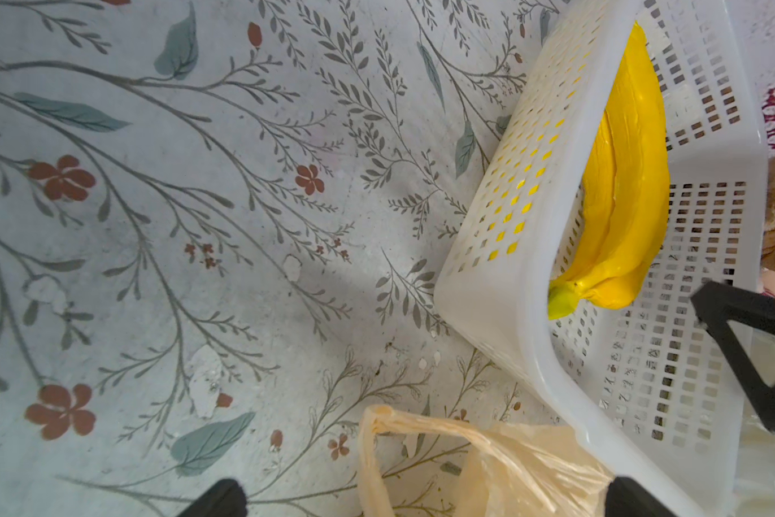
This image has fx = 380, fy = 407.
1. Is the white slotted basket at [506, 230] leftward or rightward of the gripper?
Going by the photo, right.
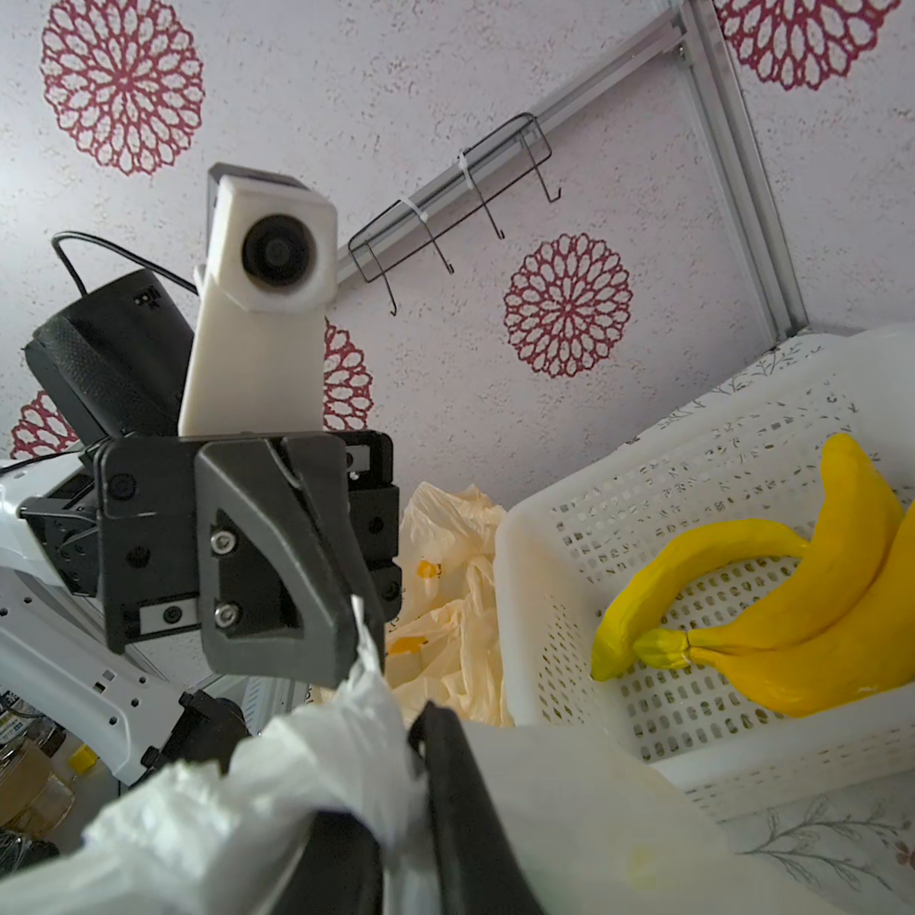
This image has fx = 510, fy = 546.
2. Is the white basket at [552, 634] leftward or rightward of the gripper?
Going by the photo, right.
